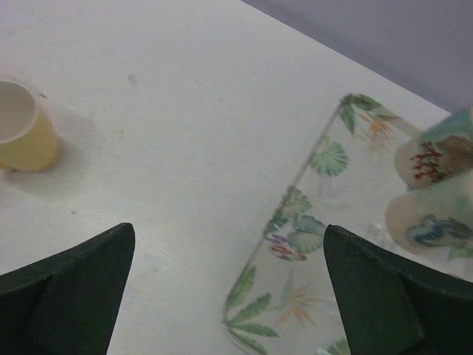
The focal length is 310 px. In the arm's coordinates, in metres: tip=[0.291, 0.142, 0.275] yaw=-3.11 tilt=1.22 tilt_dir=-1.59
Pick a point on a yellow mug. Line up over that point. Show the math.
Yellow mug: at (20, 139)
Going straight down, the gripper lands at: (197, 276)
Offset right in the image ≈ -0.198 m
Offset up in the image ≈ 0.127 m
Image right, in the arm's axes = (cos(yaw), sin(yaw)) = (cos(-3.11), sin(-3.11)) = (-1.000, -0.032)
Image up, in the arm's axes = (-sin(yaw), cos(yaw)) = (0.032, -1.000)
Move = offset right × image right + offset up × image up = -0.198 × (-1.000, -0.032) + 0.127 × (0.032, -1.000) = (0.202, -0.121) m
Goal = tip + move = (0.291, 0.142) + (0.202, -0.121) = (0.493, 0.021) m
Distance to move = √(0.202² + (-0.121)²) = 0.235 m
Already lined up (within 0.02 m)? 0.235 ≥ 0.02, so no
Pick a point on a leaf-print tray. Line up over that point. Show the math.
Leaf-print tray: at (281, 314)
Going straight down, the gripper lands at: (197, 276)
Offset right in the image ≈ 0.110 m
Offset up in the image ≈ -0.045 m
Image right, in the arm's axes = (cos(yaw), sin(yaw)) = (cos(-3.11), sin(-3.11)) = (-1.000, -0.032)
Image up, in the arm's axes = (-sin(yaw), cos(yaw)) = (0.032, -1.000)
Move = offset right × image right + offset up × image up = 0.110 × (-1.000, -0.032) + (-0.045) × (0.032, -1.000) = (-0.111, 0.041) m
Goal = tip + move = (0.291, 0.142) + (-0.111, 0.041) = (0.180, 0.183) m
Distance to move = √((-0.111)² + 0.041²) = 0.118 m
Already lined up (within 0.02 m)? 0.118 ≥ 0.02, so no
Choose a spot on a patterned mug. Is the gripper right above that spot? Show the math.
Patterned mug: at (455, 146)
Going straight down, the gripper lands at: (197, 276)
Offset right in the image ≈ 0.328 m
Offset up in the image ≈ 0.164 m
Image right, in the arm's axes = (cos(yaw), sin(yaw)) = (cos(-3.11), sin(-3.11)) = (-1.000, -0.032)
Image up, in the arm's axes = (-sin(yaw), cos(yaw)) = (0.032, -1.000)
Move = offset right × image right + offset up × image up = 0.328 × (-1.000, -0.032) + 0.164 × (0.032, -1.000) = (-0.323, -0.174) m
Goal = tip + move = (0.291, 0.142) + (-0.323, -0.174) = (-0.032, -0.032) m
Distance to move = √((-0.323)² + (-0.174)²) = 0.367 m
Lined up (within 0.02 m)? 0.367 ≥ 0.02, so no
